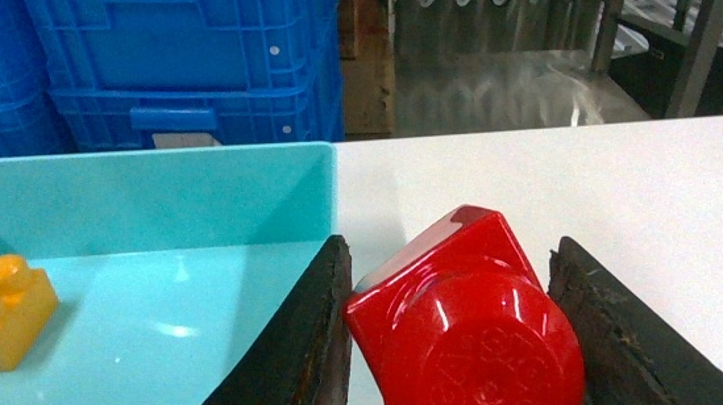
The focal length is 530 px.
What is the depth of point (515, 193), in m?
0.561
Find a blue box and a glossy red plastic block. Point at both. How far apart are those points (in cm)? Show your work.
Blue box: at (200, 25), depth ≈ 60.0 cm
Glossy red plastic block: at (472, 354), depth ≈ 6.9 cm
Offset in the image plane ≈ 29.0 cm
Depth offset = 60.0 − 6.9 = 53.1 cm
Total distance = √(offset in the image plane² + depth offset²) = √(29.0² + 53.1²) = 60.5 cm
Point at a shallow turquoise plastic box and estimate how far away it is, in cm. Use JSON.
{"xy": [171, 251], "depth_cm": 46.5}
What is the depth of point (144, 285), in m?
0.434
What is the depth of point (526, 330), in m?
0.069
